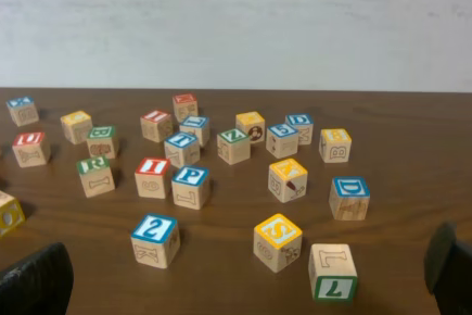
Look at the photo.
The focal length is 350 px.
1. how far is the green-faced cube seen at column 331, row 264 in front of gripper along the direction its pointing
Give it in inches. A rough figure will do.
The green-faced cube seen at column 331, row 264: 5in.
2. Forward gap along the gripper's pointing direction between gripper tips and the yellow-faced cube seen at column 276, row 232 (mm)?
About 155mm along the axis.
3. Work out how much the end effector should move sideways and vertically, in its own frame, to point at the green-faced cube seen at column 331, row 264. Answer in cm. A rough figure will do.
Go 6cm right and 12cm down.
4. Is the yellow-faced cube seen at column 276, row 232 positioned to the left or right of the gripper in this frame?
That's right.
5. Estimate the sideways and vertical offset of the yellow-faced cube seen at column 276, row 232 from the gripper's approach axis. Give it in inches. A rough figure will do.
You'd move 1in right and 4in down.
